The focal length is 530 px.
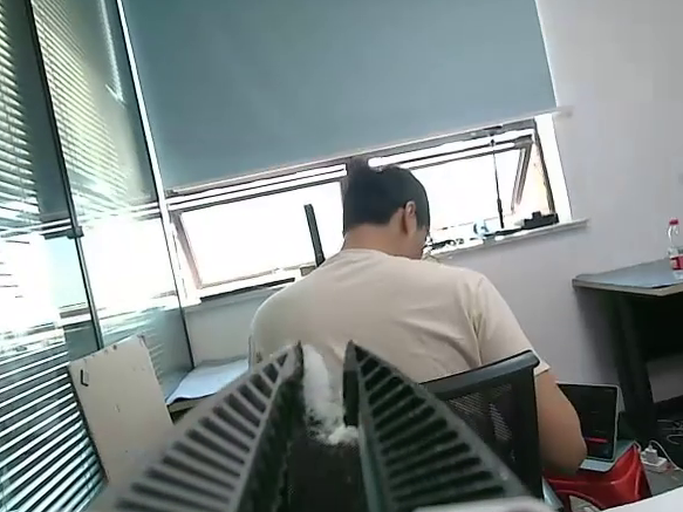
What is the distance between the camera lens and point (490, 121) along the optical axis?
2.229 m

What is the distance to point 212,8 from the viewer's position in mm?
2094

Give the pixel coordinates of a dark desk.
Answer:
(639,279)

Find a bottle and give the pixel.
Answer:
[676,245]

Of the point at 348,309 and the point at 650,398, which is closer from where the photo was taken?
the point at 348,309

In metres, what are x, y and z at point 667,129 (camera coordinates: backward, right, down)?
(-2.334, 1.395, -0.543)

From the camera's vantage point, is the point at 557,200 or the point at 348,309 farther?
the point at 557,200

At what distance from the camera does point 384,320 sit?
2.682 feet

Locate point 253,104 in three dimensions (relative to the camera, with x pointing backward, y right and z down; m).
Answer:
(-2.125, -0.354, -0.609)

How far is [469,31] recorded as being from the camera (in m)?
2.202

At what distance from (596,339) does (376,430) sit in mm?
2513

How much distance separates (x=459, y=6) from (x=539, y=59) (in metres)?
0.398

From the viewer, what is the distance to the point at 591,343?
92.41 inches

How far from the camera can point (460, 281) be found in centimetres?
84.2

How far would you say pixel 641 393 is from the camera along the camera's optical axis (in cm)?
219.9

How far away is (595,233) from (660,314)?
1.322ft

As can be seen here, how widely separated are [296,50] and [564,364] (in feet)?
5.683

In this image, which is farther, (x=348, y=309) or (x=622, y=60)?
(x=622, y=60)

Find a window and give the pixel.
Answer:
[265,233]

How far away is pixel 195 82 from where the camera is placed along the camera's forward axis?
6.885 feet

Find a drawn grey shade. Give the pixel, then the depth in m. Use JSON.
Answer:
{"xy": [334, 65], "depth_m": 2.150}
